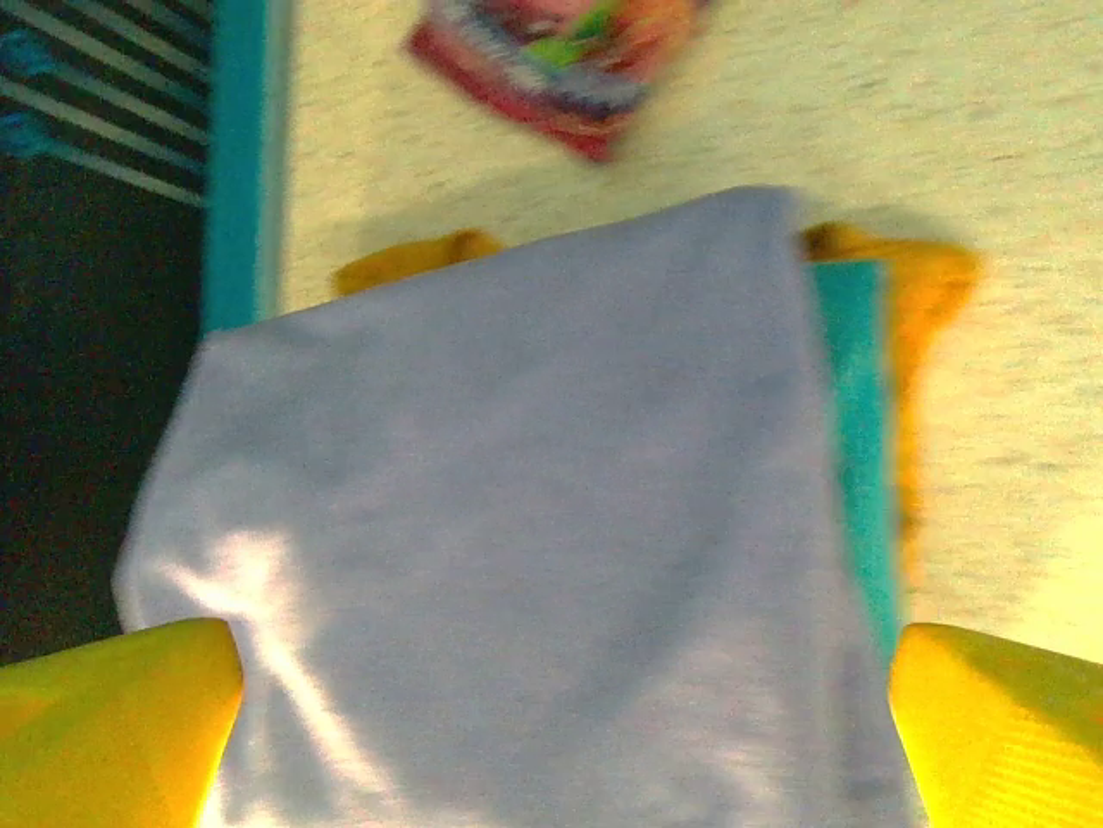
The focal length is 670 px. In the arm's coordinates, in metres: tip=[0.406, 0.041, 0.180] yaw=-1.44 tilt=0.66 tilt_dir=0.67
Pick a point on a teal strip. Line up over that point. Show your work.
Teal strip: at (855, 432)
Spot straight below the gripper: (688, 569)
Offset right in the image ~ 0.041 m
Offset up in the image ~ 0.036 m
Image right, in the arm's axes = (cos(yaw), sin(yaw)) = (cos(-1.44), sin(-1.44)) = (0.130, -0.991)
Image up, in the arm's axes = (-sin(yaw), cos(yaw)) = (0.991, 0.130)
Move = offset right * image right + offset up * image up = 0.041 * (0.130, -0.991) + 0.036 * (0.991, 0.130) = (0.041, -0.036) m
New position = tip + move = (0.406, 0.041) + (0.041, -0.036) = (0.447, 0.005) m
Length of the move = sqrt(0.041**2 + (-0.036)**2) = 0.055 m
Lined up before moving (within 0.02 m)? 0.055 >= 0.02, so no
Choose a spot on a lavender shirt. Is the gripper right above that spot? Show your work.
Lavender shirt: at (517, 518)
Spot straight below the gripper: (688, 569)
Offset right in the image ~ -0.049 m
Offset up in the image ~ 0.012 m
Image right, in the arm's axes = (cos(yaw), sin(yaw)) = (cos(-1.44), sin(-1.44)) = (0.130, -0.991)
Image up, in the arm's axes = (-sin(yaw), cos(yaw)) = (0.991, 0.130)
Move = offset right * image right + offset up * image up = -0.049 * (0.130, -0.991) + 0.012 * (0.991, 0.130) = (0.006, 0.050) m
New position = tip + move = (0.406, 0.041) + (0.006, 0.050) = (0.412, 0.091) m
Length of the move = sqrt(0.006**2 + 0.050**2) = 0.050 m
Lined up (within 0.02 m)? 0.050 >= 0.02, so no
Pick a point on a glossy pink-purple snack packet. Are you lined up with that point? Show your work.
Glossy pink-purple snack packet: at (560, 52)
Spot straight below the gripper: (688, 569)
Offset right in the image ~ -0.057 m
Offset up in the image ~ 0.186 m
Image right, in the arm's axes = (cos(yaw), sin(yaw)) = (cos(-1.44), sin(-1.44)) = (0.130, -0.991)
Image up, in the arm's axes = (-sin(yaw), cos(yaw)) = (0.991, 0.130)
Move = offset right * image right + offset up * image up = -0.057 * (0.130, -0.991) + 0.186 * (0.991, 0.130) = (0.177, 0.081) m
New position = tip + move = (0.406, 0.041) + (0.177, 0.081) = (0.583, 0.122) m
Length of the move = sqrt(0.177**2 + 0.081**2) = 0.195 m
Lined up (within 0.02 m)? 0.195 >= 0.02, so no
